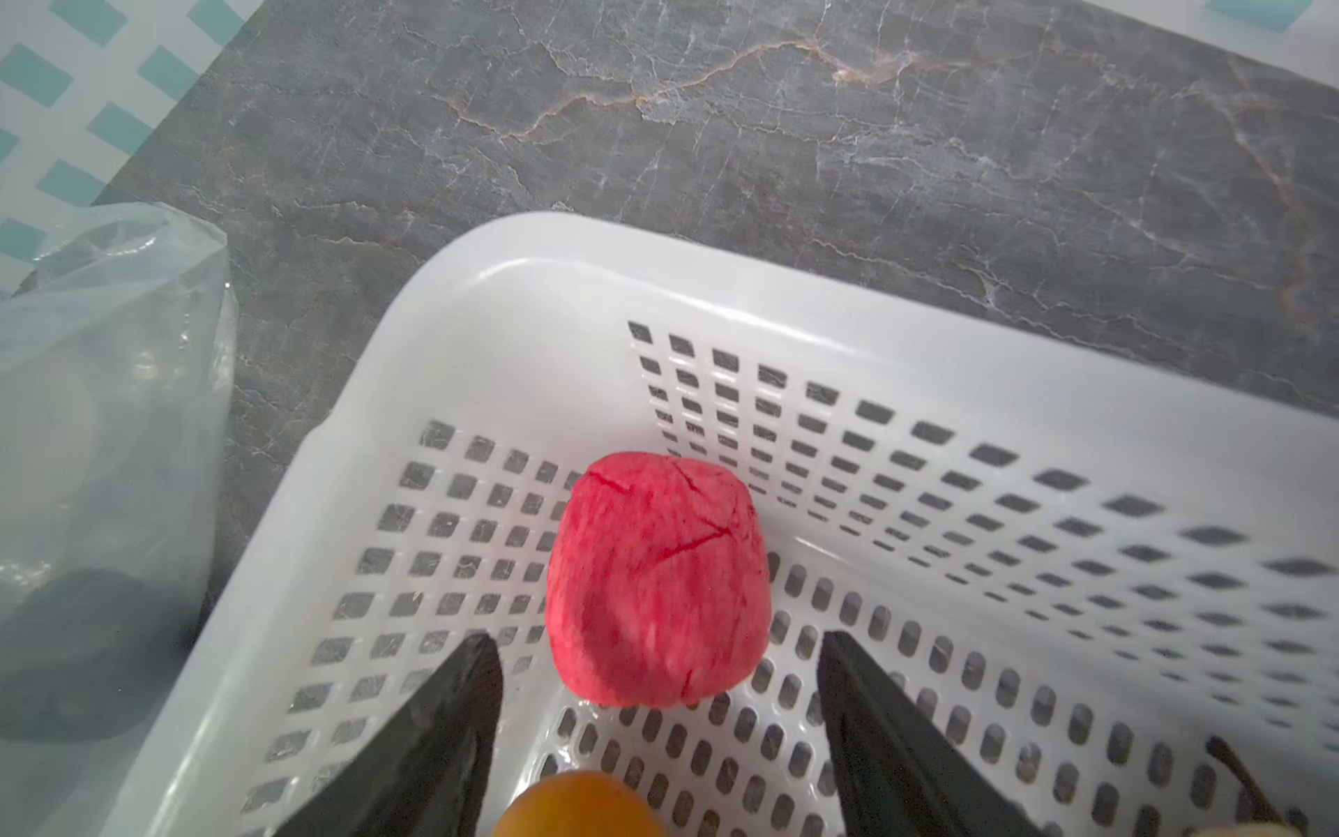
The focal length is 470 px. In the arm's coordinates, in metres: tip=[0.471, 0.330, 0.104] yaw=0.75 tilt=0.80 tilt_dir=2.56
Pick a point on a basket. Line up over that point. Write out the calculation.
Basket: at (1057, 521)
Where the gripper would land: (669, 653)
Error right in the image ≈ 0.080 m
Error up in the image ≈ 0.025 m
Image right, in the arm's axes = (cos(yaw), sin(yaw)) = (cos(0.75), sin(0.75)) = (0.732, 0.682)
Image up, in the arm's axes = (-sin(yaw), cos(yaw)) = (-0.682, 0.732)
Move = error right × image right + error up × image up = 0.080 × (0.732, 0.682) + 0.025 × (-0.682, 0.732) = (0.042, 0.073) m
Target = tip + move = (0.471, 0.330) + (0.042, 0.073) = (0.513, 0.403) m
Distance to move = √(0.042² + 0.073²) = 0.084 m
Lined up before the move (within 0.02 m)? 0.084 ≥ 0.02, so no
